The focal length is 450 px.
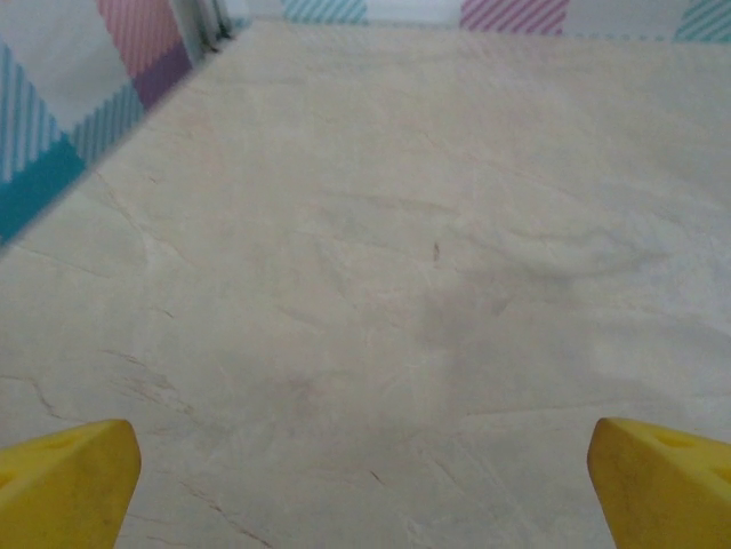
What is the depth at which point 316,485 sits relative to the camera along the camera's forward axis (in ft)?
0.50

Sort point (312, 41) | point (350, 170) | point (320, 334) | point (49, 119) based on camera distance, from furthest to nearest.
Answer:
point (312, 41)
point (49, 119)
point (350, 170)
point (320, 334)

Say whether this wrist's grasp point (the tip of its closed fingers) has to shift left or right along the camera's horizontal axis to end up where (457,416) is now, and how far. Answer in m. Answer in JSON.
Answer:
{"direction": "right", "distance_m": 0.035}

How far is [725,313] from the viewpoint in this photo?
0.601 feet

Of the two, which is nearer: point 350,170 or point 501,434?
point 501,434

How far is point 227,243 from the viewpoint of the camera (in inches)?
9.06

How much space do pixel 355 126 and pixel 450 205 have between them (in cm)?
9.7

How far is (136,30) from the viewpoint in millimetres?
389

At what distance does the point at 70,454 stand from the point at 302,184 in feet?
0.66

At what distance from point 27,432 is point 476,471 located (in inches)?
6.61

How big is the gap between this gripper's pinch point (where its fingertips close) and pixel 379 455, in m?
0.07

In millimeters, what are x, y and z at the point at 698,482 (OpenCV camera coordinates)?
(50, 30, 65)

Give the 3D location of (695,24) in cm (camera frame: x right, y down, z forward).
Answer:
(26.7, -20.0, 35.4)

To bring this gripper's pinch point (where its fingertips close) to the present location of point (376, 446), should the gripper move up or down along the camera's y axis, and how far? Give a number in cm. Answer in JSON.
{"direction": "down", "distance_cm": 2.5}

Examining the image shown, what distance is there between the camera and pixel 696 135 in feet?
0.86

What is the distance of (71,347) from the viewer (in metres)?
0.20

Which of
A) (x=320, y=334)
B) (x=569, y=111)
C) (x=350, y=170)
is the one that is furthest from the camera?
(x=569, y=111)

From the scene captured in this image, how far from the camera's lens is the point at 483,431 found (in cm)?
15.9

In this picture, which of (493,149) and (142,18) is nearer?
(493,149)

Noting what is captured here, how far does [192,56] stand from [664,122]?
42.2 centimetres

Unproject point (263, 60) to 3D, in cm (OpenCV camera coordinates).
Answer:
(-7.9, -17.8, 36.8)

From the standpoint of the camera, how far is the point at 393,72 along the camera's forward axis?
337mm

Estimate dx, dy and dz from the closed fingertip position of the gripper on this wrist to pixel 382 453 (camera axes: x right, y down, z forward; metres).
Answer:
(0.007, 0.027, 0.064)

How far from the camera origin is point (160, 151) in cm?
29.0

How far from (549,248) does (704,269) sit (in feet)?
0.22

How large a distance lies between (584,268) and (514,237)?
3.4 centimetres

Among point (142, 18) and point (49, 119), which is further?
point (142, 18)
